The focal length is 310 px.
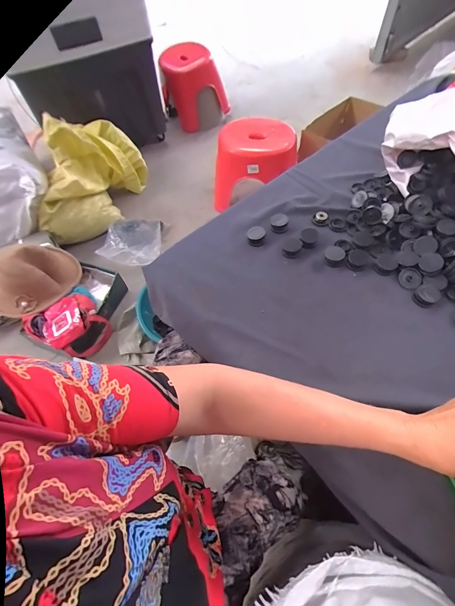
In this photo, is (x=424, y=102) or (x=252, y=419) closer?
(x=252, y=419)

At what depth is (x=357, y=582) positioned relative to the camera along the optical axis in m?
0.324

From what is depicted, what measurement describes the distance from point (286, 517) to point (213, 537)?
101mm

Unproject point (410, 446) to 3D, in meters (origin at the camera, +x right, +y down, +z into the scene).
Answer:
(0.183, 0.143, 0.305)

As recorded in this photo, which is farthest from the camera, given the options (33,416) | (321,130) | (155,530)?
(321,130)

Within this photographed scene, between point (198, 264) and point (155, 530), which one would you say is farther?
point (198, 264)

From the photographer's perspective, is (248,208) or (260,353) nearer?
(260,353)

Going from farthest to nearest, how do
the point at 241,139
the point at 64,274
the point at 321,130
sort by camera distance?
the point at 321,130 > the point at 241,139 > the point at 64,274

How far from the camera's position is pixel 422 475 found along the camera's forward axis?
1.108ft

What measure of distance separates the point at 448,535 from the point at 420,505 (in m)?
0.033

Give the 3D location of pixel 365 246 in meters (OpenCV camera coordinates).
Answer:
(0.246, -0.102, 0.546)

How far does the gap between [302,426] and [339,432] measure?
3.9 centimetres

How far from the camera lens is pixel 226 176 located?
122.6 centimetres

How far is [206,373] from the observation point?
329 mm

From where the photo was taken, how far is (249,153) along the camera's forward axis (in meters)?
1.100

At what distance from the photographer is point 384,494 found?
1.148 ft

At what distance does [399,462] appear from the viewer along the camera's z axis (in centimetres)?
34.9

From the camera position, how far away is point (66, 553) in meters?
0.185

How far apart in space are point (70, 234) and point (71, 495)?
1.187 m

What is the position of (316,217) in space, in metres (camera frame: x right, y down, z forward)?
(0.171, -0.165, 0.587)

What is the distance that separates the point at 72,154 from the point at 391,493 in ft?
4.578

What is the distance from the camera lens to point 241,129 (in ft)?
3.692

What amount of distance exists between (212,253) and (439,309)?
37.6 cm
